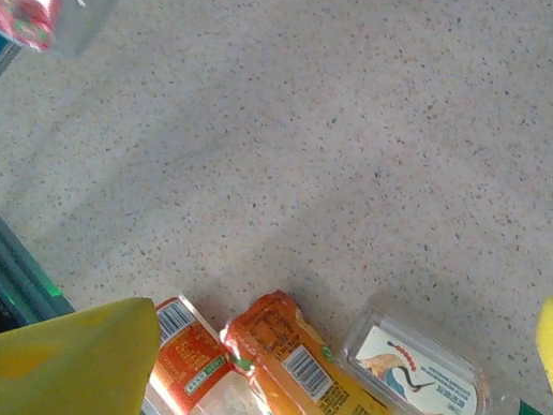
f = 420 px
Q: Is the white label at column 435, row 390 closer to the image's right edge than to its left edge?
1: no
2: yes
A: 2
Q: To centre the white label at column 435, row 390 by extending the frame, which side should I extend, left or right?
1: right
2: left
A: 1
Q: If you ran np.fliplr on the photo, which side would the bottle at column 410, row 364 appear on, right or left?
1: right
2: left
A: 2
